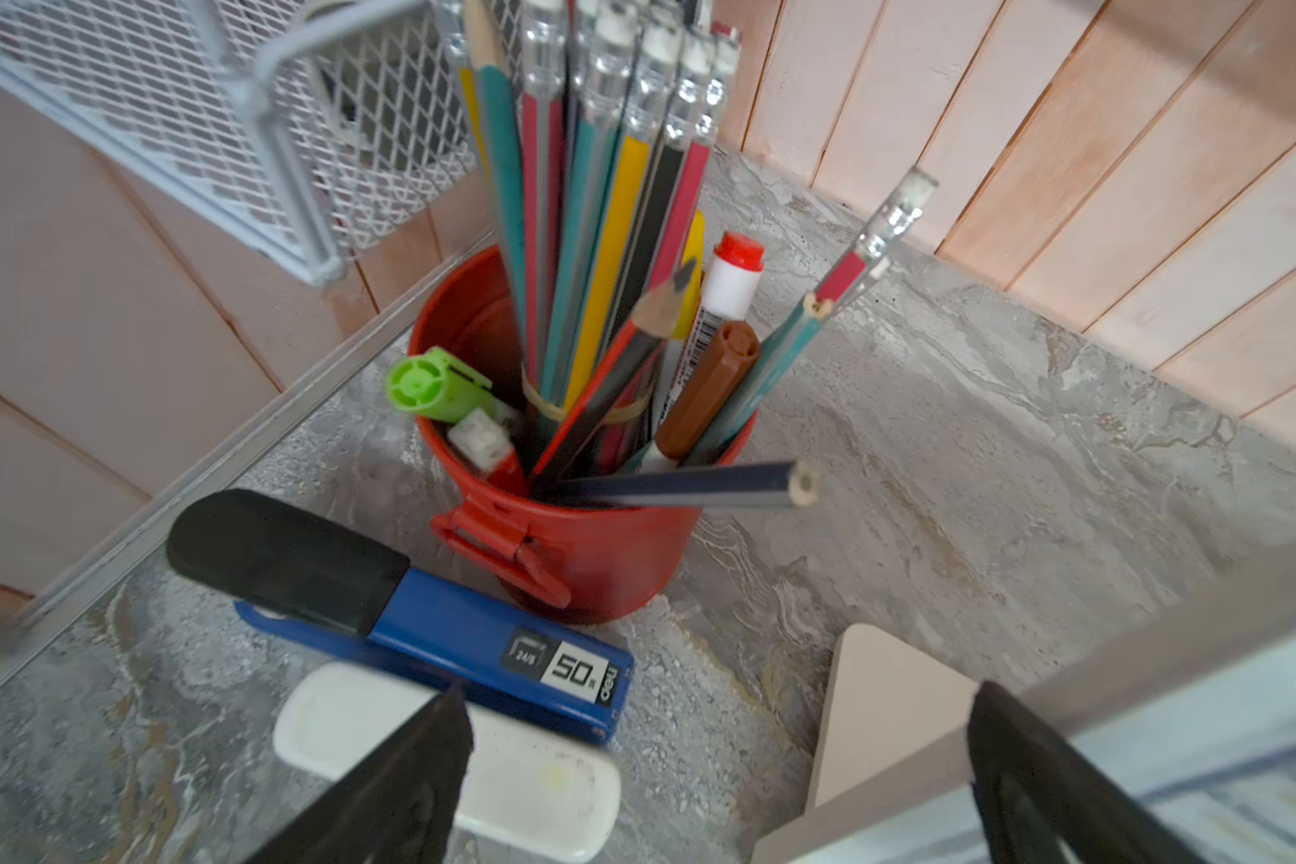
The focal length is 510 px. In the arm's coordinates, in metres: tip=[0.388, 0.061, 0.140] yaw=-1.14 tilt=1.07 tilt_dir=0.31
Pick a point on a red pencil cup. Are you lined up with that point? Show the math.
Red pencil cup: at (585, 564)
Spot straight below the gripper: (644, 748)
Offset right in the image ≈ -0.030 m
Offset up in the image ≈ 0.042 m
Image right, in the arm's axes = (cos(yaw), sin(yaw)) = (cos(-1.14), sin(-1.14)) = (0.418, -0.909)
Image up, in the arm's axes = (-sin(yaw), cos(yaw)) = (0.909, 0.418)
Move = offset right × image right + offset up × image up = -0.030 × (0.418, -0.909) + 0.042 × (0.909, 0.418) = (0.026, 0.045) m
New position = tip + move = (0.388, 0.061) + (0.026, 0.045) = (0.414, 0.106) m
Distance to move = √(0.026² + 0.045²) = 0.052 m
Lined up (within 0.02 m)? 0.052 ≥ 0.02, so no
